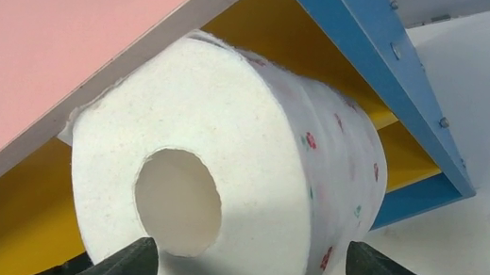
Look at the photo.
Ignoring left-right and up-down, how far ahead of the fingers along the gripper's pointing direction is the white roll in m? 0.008
What lateral offset separates the white roll from the gripper's fingertips in m? Use signs: + is right. -0.006
